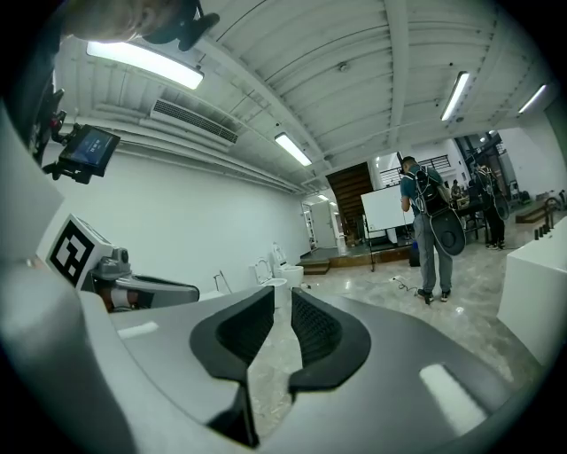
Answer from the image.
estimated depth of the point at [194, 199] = 1.83 metres
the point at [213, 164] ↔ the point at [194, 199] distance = 0.80 metres
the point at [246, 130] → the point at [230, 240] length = 1.88 metres
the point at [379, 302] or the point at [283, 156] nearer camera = the point at [379, 302]
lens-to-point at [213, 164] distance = 2.18 metres
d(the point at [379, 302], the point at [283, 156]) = 3.16 metres
